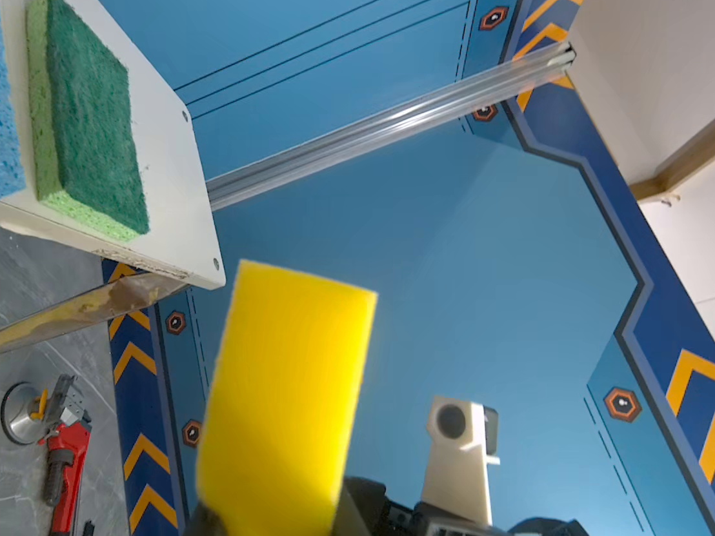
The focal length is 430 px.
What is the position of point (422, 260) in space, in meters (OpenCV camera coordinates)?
(0.107, -0.015, 0.806)

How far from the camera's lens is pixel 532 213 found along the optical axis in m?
0.808

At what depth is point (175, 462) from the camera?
0.756 meters

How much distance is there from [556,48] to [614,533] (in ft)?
2.350

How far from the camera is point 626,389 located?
2.419 ft

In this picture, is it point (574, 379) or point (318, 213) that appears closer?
point (574, 379)

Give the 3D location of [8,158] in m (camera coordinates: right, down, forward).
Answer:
(-0.136, -0.040, 0.145)

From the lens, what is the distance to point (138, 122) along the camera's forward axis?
1.026ft

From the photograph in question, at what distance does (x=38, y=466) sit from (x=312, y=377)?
0.645 meters

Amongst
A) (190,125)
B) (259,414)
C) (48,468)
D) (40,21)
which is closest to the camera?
(259,414)

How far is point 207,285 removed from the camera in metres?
0.395

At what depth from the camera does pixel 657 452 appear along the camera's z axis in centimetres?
71.7

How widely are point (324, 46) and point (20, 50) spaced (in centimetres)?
49.4

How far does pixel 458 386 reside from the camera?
0.754 m

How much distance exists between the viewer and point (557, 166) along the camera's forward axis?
82.3cm

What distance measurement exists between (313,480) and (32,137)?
206 millimetres

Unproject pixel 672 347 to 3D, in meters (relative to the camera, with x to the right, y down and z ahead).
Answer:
(0.448, 0.106, 0.746)

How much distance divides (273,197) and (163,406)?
0.434 m

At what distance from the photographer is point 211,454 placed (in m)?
0.078

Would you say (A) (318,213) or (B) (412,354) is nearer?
(B) (412,354)

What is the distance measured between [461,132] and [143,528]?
0.887 meters

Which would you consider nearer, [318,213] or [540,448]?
[540,448]

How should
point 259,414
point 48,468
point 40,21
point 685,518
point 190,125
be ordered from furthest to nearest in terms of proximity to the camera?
1. point 685,518
2. point 48,468
3. point 190,125
4. point 40,21
5. point 259,414
